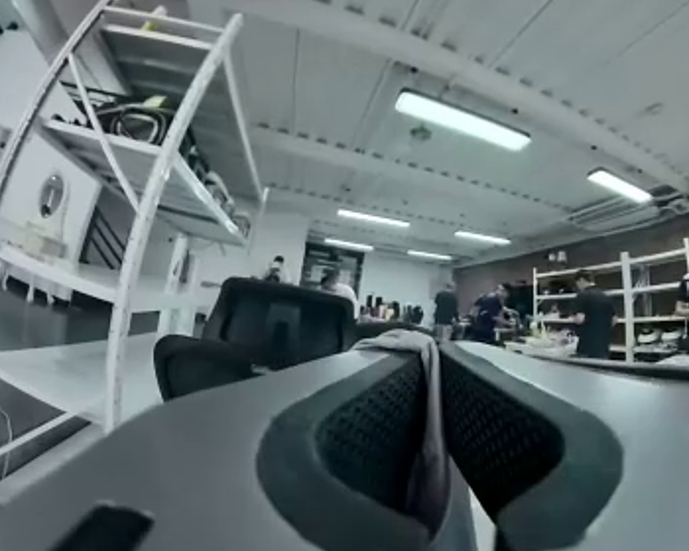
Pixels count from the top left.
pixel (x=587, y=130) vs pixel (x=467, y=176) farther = pixel (x=467, y=176)
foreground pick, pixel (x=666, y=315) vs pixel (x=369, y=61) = pixel (x=369, y=61)
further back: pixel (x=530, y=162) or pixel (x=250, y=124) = pixel (x=250, y=124)
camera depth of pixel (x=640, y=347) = 290 cm
